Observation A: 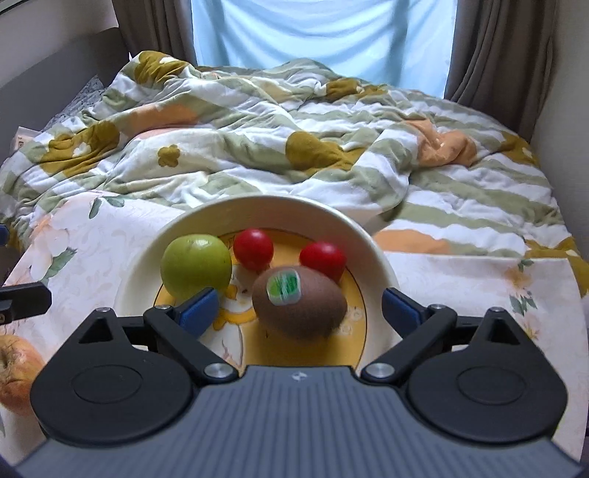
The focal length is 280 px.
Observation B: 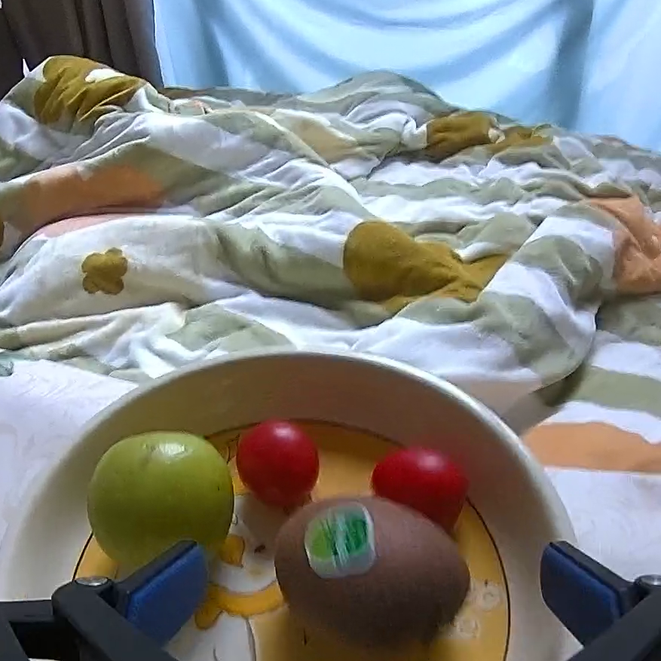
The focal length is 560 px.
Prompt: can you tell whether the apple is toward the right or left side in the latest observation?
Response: left

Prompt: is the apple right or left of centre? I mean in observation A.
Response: left

